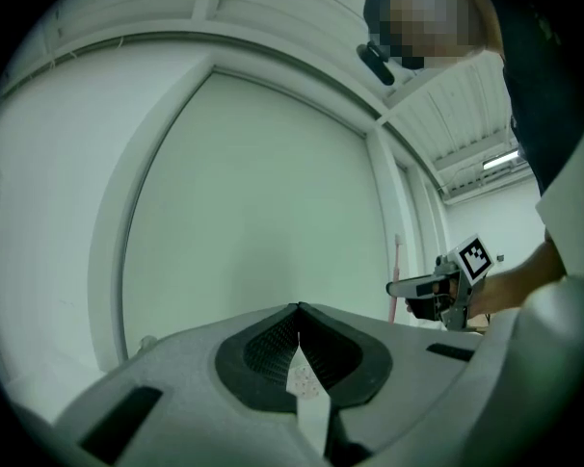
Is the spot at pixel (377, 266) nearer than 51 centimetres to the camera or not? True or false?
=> False
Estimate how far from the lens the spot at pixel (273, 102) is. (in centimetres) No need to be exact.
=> It's about 83 centimetres away.
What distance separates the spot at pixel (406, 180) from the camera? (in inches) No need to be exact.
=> I'd say 68 inches.
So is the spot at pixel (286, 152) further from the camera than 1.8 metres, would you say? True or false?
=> False
